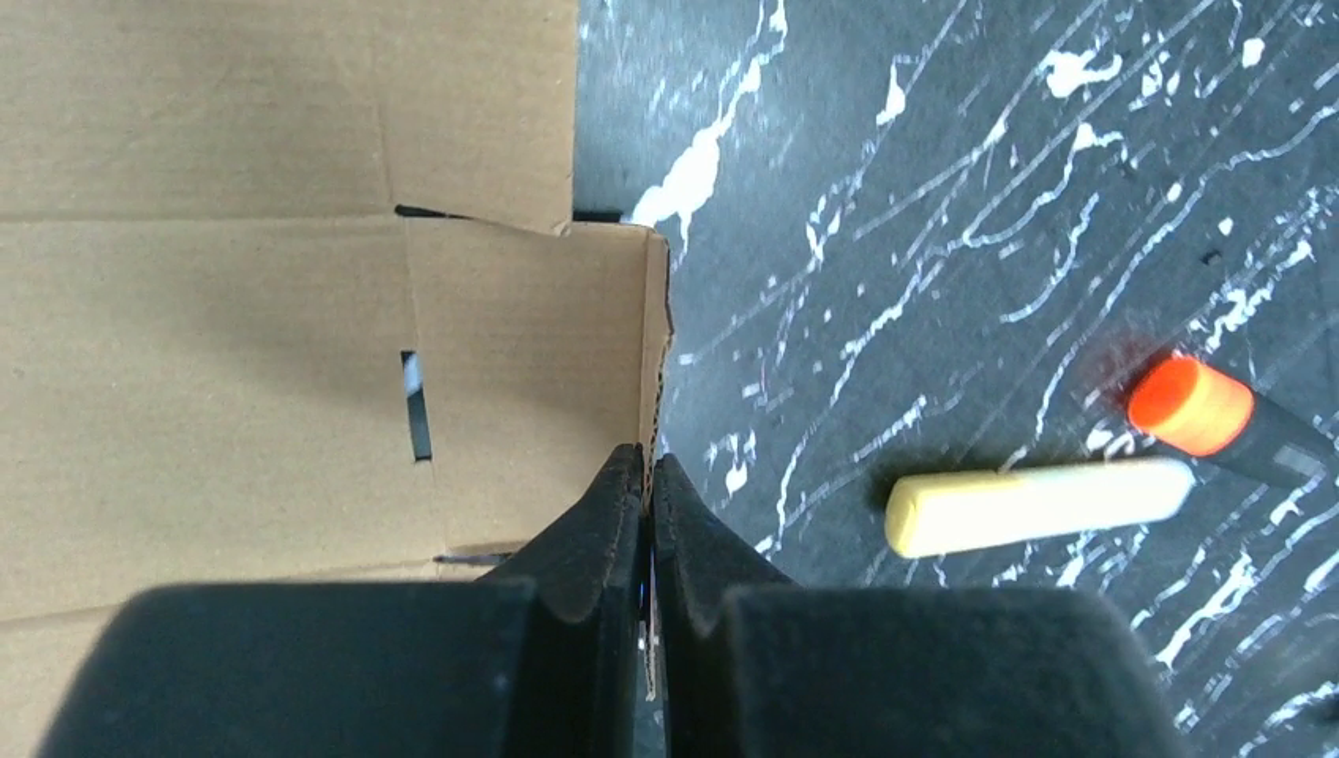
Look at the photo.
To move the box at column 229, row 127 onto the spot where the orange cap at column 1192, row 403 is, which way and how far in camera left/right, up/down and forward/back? Right 242 mm, down 53 mm and forward 84 mm
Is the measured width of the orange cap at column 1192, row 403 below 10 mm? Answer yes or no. No
